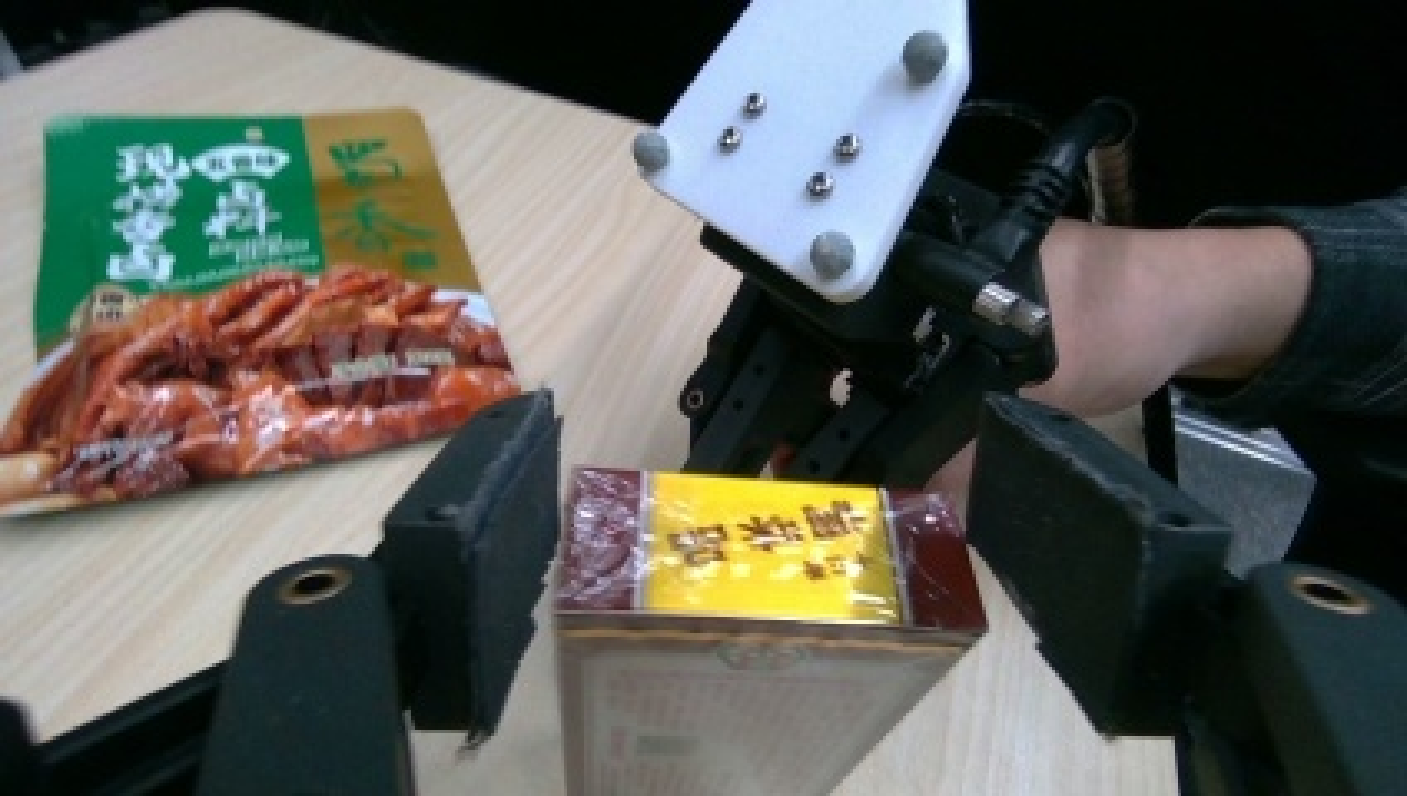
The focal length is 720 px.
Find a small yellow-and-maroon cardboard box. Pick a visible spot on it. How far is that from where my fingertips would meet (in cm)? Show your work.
Where the fingertips would meet: pixel (765, 446), depth ≈ 11.4 cm
Small yellow-and-maroon cardboard box: pixel (768, 605), depth ≈ 8.2 cm
Ahead = object depth - fingertip depth = 8.2 - 11.4 = -3.2 cm
Right of the fingertips ≈ -0.2 cm
Down from the fingertips ≈ 1.6 cm
Distance = √(ahead² + right² + down²) = √((-3.2)² + (-0.2)² + 1.6²) = 3.6 cm
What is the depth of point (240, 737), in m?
0.047
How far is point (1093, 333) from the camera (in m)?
0.185
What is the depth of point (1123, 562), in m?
0.067
